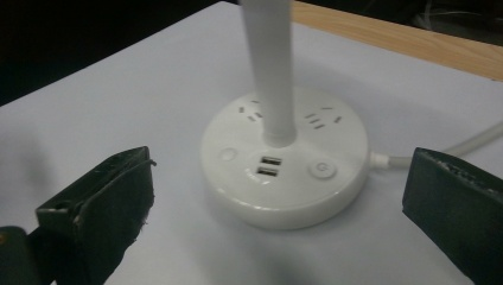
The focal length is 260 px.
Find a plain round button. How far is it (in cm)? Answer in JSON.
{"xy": [322, 166], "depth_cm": 15.5}
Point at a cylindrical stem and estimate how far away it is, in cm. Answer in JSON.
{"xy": [266, 13], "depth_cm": 11.1}
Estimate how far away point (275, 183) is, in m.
0.15
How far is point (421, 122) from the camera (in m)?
0.20
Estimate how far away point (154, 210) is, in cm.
18.9
